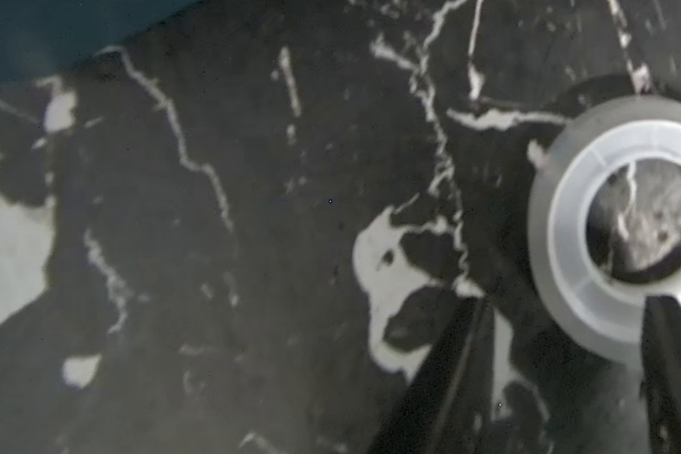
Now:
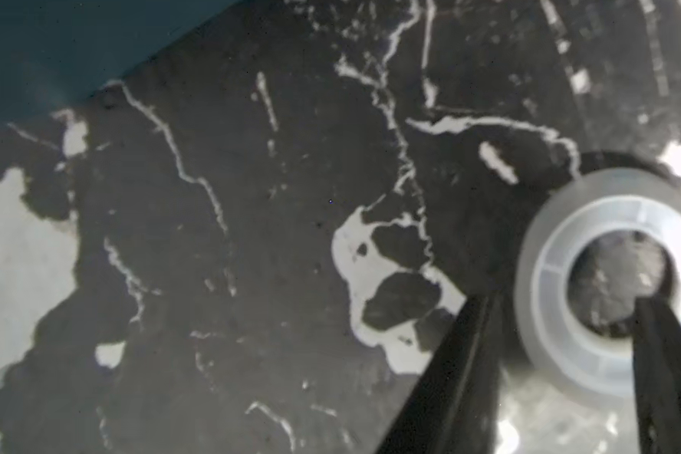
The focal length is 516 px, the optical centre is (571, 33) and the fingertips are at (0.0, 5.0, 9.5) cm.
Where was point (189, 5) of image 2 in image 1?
out of view
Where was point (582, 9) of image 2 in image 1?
[647, 0]
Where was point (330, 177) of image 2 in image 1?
[357, 172]
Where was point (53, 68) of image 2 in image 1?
[41, 26]
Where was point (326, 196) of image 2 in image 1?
[350, 194]
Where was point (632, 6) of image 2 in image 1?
out of view
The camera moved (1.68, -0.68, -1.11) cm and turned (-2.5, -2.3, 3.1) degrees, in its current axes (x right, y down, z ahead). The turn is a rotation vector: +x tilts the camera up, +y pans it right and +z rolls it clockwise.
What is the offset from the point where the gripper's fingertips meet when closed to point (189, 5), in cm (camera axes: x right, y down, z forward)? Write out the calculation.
In image 1: out of view, so can't triangulate
Depth by eye ~ 9.8 cm
Right of the camera = (x - centre x) * depth / focal length = (189 - 571) * 9.8 / 516 = -7.3 cm
Down from the camera = (y - centre y) * depth / focal length = (5 - 33) * 9.8 / 516 = -0.5 cm
From the fingertips = (right, down, depth) - fingertips = (-7.3, -0.5, 9.8) - (0.0, 5.0, 9.5) = (-7.3, -5.5, 0.3) cm
Between the fingers? no
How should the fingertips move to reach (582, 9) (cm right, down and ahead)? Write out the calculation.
In image 1: (647, 0)
Lens distortion: small
Without the rotation = (647, 0) rotated by (2.5, 2.3, -3.1) degrees = (666, -28)
Disparity in x = 666 - 582 = 84 px
Pixels from centre = 666 - 571 = 95 px
Depth = (focal length * move right - pixels from centre * move ahead) / disparity = (516 * 1.68 - 95 * (-1.11)) / 84 = (866.88 - (-105.45)) / 84 = 972.33 / 84 = 11.6 cm
Right of the camera = (x - centre x) * depth / focal length = (582 - 571) * 11.6 / 516 = 0.2 cm
Down from the camera = (y - centre y) * depth / focal length = (9 - 33) * 11.6 / 516 = -0.5 cm
From the fingertips = (right, down, depth) - fingertips = (0.2, -0.5, 11.6) - (0.0, 5.0, 9.5) = (0.2, -5.5, 2.1) cm
Between the fingers? no
